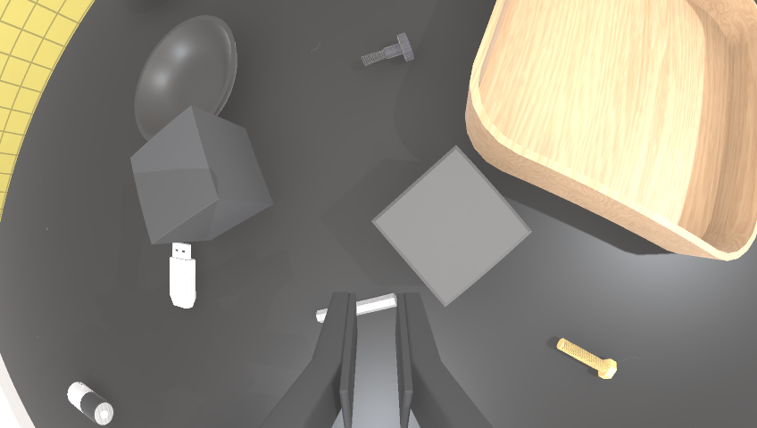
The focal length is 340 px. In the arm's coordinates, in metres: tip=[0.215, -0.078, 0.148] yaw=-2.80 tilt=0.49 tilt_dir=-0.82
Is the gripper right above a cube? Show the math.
Cube: at (197, 178)
Spot straight below the gripper: (411, 268)
Gap right in the picture ≈ -0.086 m
Gap up in the picture ≈ 0.040 m
Picture right, in the arm's axes = (cos(yaw), sin(yaw)) = (cos(-2.80), sin(-2.80)) = (-0.942, -0.335)
Picture up, in the arm's axes = (-sin(yaw), cos(yaw)) = (0.335, -0.942)
Move = gap right × picture right + gap up × picture up = -0.086 × (-0.942, -0.335) + 0.040 × (0.335, -0.942) = (0.094, -0.009) m
Goal = tip + move = (0.215, -0.078) + (0.094, -0.009) = (0.309, -0.087) m
Length of the move = √(0.094² + (-0.009)²) = 0.094 m
Lined up (within 0.02 m)? 0.094 ≥ 0.02, so no
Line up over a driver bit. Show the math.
Driver bit: at (367, 306)
Spot straight below the gripper: (411, 268)
Gap right in the picture ≈ -0.020 m
Gap up in the picture ≈ -0.018 m
Picture right, in the arm's axes = (cos(yaw), sin(yaw)) = (cos(-2.80), sin(-2.80)) = (-0.942, -0.335)
Picture up, in the arm's axes = (-sin(yaw), cos(yaw)) = (0.335, -0.942)
Move = gap right × picture right + gap up × picture up = -0.020 × (-0.942, -0.335) + (-0.018) × (0.335, -0.942) = (0.013, 0.024) m
Goal = tip + move = (0.215, -0.078) + (0.013, 0.024) = (0.228, -0.054) m
Length of the move = √(0.013² + 0.024²) = 0.027 m
Already lined up (within 0.02 m)? 0.027 ≥ 0.02, so no
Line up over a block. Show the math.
Block: at (452, 226)
Spot straight below the gripper: (411, 268)
Gap right in the picture ≈ 0.018 m
Gap up in the picture ≈ 0.021 m
Picture right, in the arm's axes = (cos(yaw), sin(yaw)) = (cos(-2.80), sin(-2.80)) = (-0.942, -0.335)
Picture up, in the arm's axes = (-sin(yaw), cos(yaw)) = (0.335, -0.942)
Move = gap right × picture right + gap up × picture up = 0.018 × (-0.942, -0.335) + 0.021 × (0.335, -0.942) = (-0.010, -0.026) m
Goal = tip + move = (0.215, -0.078) + (-0.010, -0.026) = (0.205, -0.104) m
Length of the move = √((-0.010)² + (-0.026)²) = 0.028 m
Already lined up (within 0.02 m)? 0.028 ≥ 0.02, so no
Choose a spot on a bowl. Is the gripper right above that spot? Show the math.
Bowl: at (186, 73)
Spot straight below the gripper: (411, 268)
Gap right in the picture ≈ -0.147 m
Gap up in the picture ≈ 0.118 m
Picture right, in the arm's axes = (cos(yaw), sin(yaw)) = (cos(-2.80), sin(-2.80)) = (-0.942, -0.335)
Picture up, in the arm's axes = (-sin(yaw), cos(yaw)) = (0.335, -0.942)
Move = gap right × picture right + gap up × picture up = -0.147 × (-0.942, -0.335) + 0.118 × (0.335, -0.942) = (0.178, -0.062) m
Goal = tip + move = (0.215, -0.078) + (0.178, -0.062) = (0.393, -0.140) m
Length of the move = √(0.178² + (-0.062)²) = 0.188 m
Lined up (within 0.02 m)? 0.188 ≥ 0.02, so no
